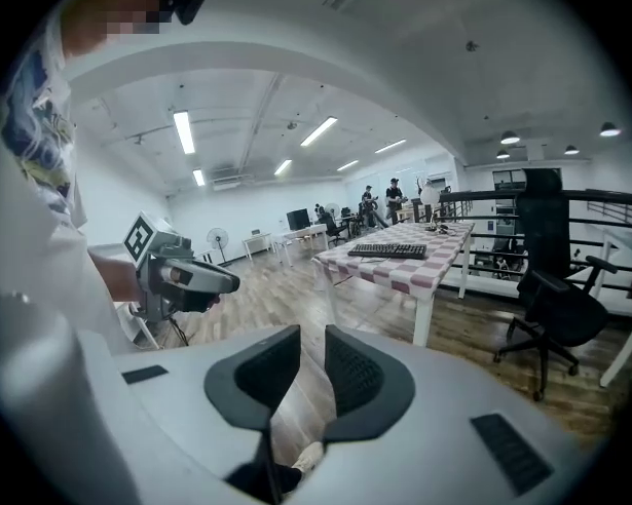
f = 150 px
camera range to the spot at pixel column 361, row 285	214 cm
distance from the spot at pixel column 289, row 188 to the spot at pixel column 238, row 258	369 cm
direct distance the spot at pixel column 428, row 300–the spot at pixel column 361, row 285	168 cm
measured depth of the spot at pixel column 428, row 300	50 cm
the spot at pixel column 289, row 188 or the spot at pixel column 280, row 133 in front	The spot at pixel column 280, row 133
